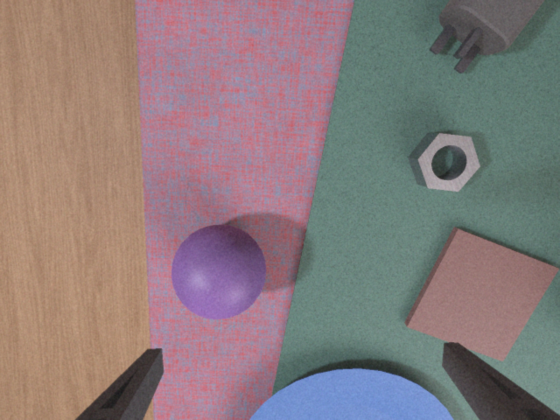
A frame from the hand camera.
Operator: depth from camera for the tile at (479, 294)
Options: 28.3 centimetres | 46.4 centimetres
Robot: 28.3 centimetres
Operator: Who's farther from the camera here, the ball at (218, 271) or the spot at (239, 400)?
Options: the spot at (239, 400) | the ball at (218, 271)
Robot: the spot at (239, 400)
